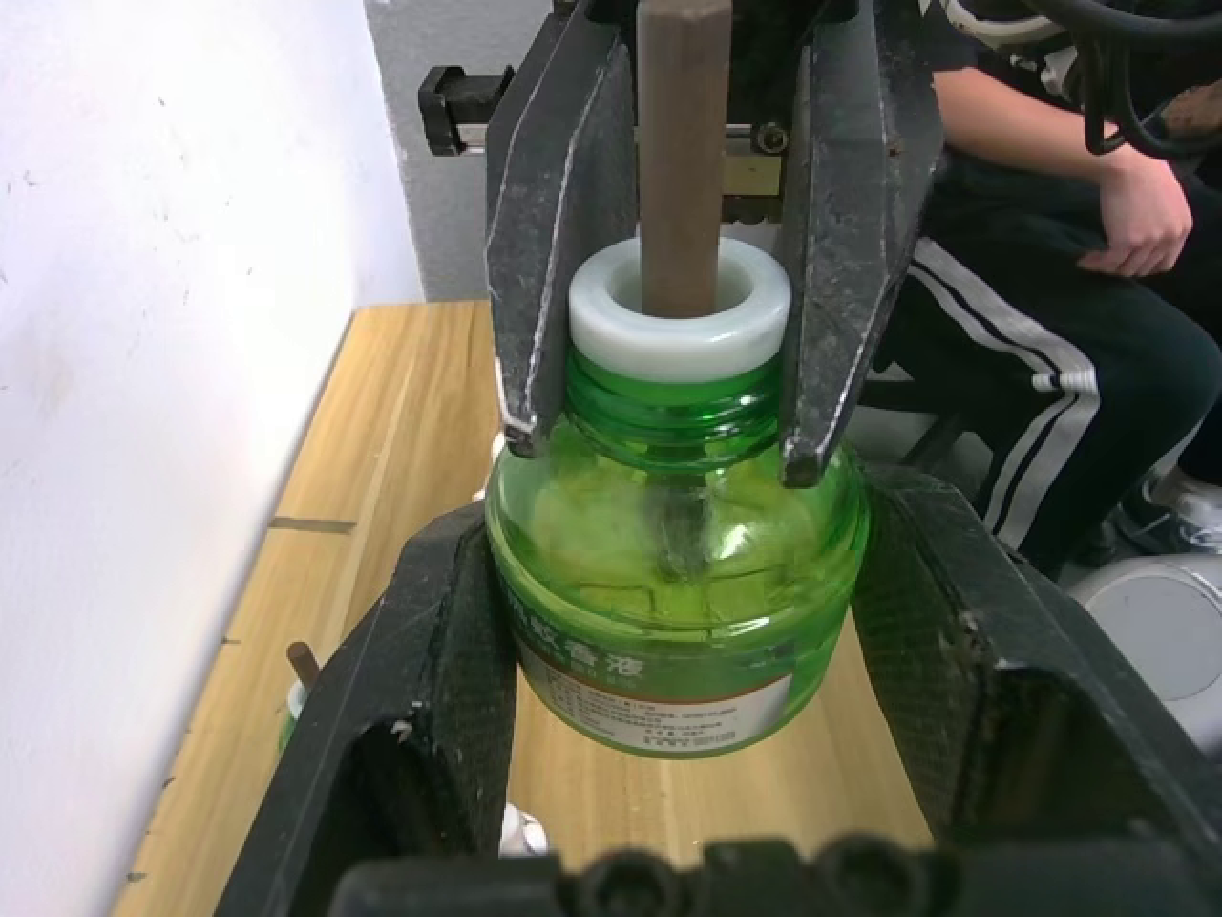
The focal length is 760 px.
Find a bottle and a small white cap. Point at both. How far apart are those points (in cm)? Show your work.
Bottle: at (676, 583), depth ~ 7.1 cm
Small white cap: at (732, 342), depth ~ 6.2 cm
Difference across the image ~ 2.1 cm
Depth difference = 7.1 - 6.2 = 0.9 cm
Straight-line distance = sqrt(difference across the image**2 + depth difference**2) = sqrt(2.1**2 + 0.9**2) = 2.3 cm
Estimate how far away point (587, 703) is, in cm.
7.9
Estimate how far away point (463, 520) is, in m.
0.083
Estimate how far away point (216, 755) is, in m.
0.272
